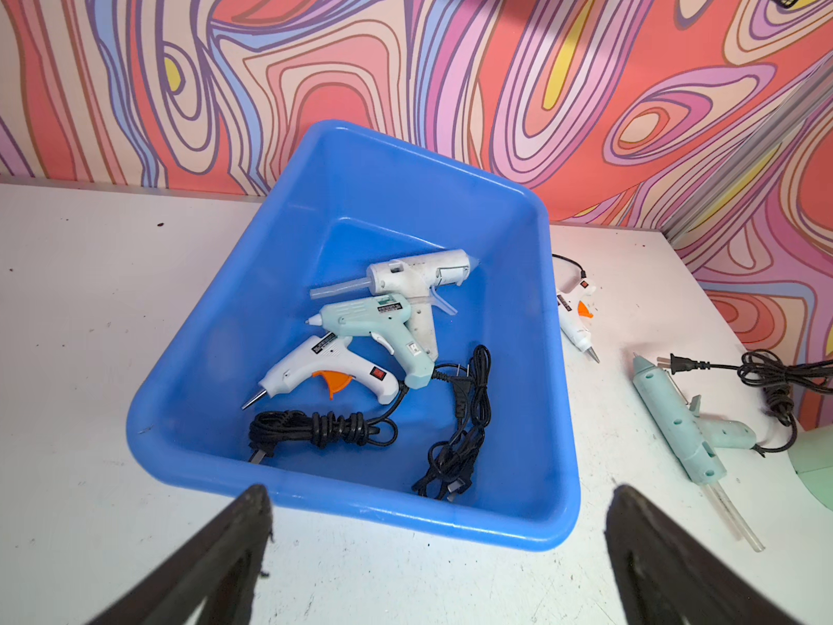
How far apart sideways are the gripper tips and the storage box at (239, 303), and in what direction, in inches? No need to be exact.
left by 6 in
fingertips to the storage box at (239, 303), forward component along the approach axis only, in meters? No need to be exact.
0.19 m
